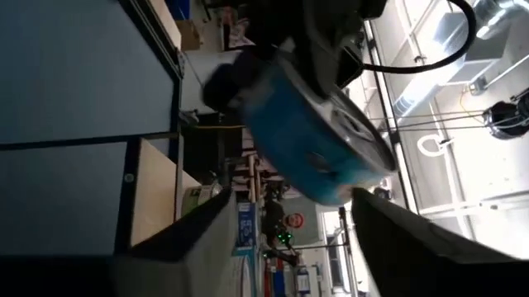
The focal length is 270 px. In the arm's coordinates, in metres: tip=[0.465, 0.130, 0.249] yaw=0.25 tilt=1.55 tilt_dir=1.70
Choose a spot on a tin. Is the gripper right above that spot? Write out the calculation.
Tin: pixel (318, 135)
Spot straight below the gripper: left of the image
Gap right in the image ≈ -0.012 m (measured parallel to the ground, though from here the point appears right of the landing spot)
Gap up in the image ≈ 0.026 m
Image right, in the arm's axes = (cos(yaw), sin(yaw)) = (cos(0.25), sin(0.25)) = (0.969, 0.247)
Image up, in the arm's axes = (-sin(yaw), cos(yaw)) = (-0.247, 0.969)
Move = gap right × image right + gap up × image up = -0.012 × (0.969, 0.247) + 0.026 × (-0.247, 0.969) = (-0.018, 0.022) m
Goal = tip + move = (0.465, 0.130) + (-0.018, 0.022) = (0.447, 0.152) m
Length of the move = √((-0.018)² + 0.022²) = 0.028 m
Lined up (within 0.02 m)? 0.028 ≥ 0.02, so no
